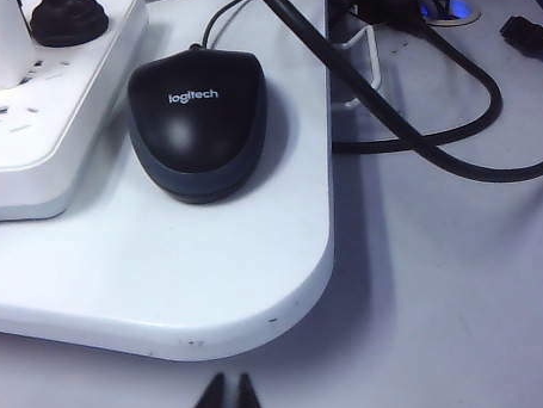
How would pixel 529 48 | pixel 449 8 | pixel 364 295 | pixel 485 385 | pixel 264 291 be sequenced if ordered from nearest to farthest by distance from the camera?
pixel 264 291 < pixel 485 385 < pixel 364 295 < pixel 529 48 < pixel 449 8

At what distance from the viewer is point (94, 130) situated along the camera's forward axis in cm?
23.8

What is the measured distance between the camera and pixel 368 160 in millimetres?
329

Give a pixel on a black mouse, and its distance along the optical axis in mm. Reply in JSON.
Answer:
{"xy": [196, 121], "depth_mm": 210}

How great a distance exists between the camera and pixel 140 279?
19.2 cm

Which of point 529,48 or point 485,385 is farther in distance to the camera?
point 529,48

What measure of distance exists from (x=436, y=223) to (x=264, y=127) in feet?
0.375

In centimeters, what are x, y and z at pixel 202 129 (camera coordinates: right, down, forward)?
(-2.7, -2.9, 21.0)

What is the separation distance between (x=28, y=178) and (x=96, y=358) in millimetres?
84

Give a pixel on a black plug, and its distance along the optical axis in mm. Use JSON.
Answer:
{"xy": [69, 16], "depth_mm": 266}

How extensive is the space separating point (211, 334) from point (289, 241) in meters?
0.046

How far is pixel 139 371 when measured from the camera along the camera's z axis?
0.760ft

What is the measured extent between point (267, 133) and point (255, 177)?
0.106ft

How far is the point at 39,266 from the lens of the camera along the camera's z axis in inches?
7.85

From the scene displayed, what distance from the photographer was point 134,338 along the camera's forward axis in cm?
17.6

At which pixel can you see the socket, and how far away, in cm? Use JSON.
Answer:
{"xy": [72, 146], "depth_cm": 21.6}

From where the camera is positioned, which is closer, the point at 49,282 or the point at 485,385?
the point at 49,282

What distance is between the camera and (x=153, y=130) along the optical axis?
211 mm

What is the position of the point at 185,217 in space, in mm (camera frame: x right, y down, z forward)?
(-34, 5, 214)

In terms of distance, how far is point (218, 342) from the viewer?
0.174 m
